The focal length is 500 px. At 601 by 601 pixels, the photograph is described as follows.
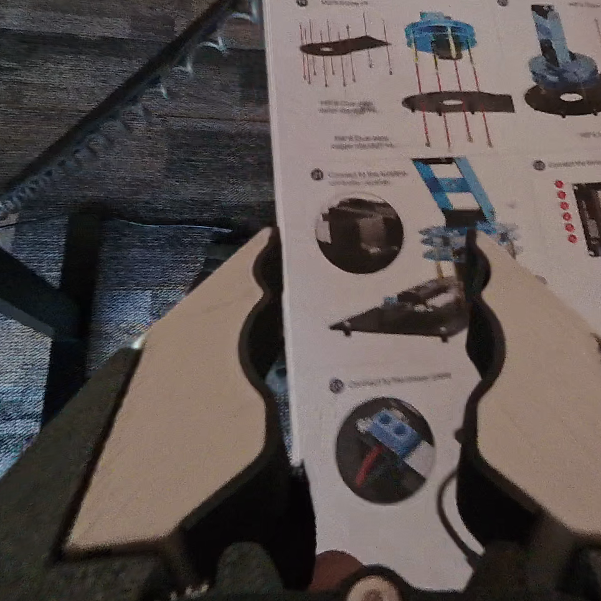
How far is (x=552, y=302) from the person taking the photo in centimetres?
9.6

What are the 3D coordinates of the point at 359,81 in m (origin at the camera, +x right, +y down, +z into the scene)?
(0.028, -0.096, 0.215)

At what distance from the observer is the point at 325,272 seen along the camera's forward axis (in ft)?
0.63

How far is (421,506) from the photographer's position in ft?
0.55

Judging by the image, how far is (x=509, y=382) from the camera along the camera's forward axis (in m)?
0.08

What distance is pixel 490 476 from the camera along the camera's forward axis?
0.07m

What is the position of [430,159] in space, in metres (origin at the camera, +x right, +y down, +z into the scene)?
(0.057, -0.060, 0.204)

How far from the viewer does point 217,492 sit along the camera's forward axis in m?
0.07

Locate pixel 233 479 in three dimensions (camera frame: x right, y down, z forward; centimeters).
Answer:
(-0.8, 2.4, 7.1)

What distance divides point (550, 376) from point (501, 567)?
3.5cm

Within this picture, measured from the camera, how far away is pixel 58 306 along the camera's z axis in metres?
1.14

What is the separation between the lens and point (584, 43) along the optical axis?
221mm

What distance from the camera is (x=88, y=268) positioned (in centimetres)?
129.4
